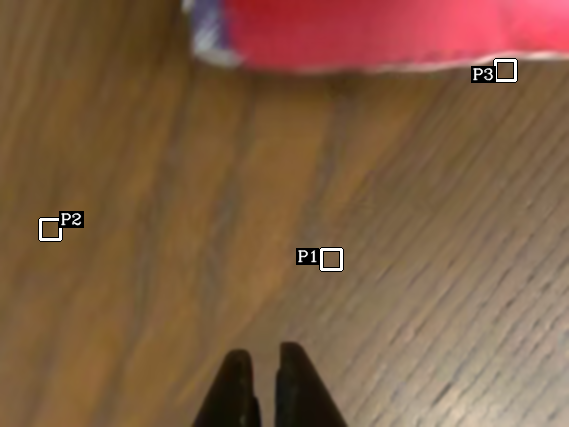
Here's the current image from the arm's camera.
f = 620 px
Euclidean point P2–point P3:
0.140 m
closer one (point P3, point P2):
point P3
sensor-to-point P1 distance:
0.171 m
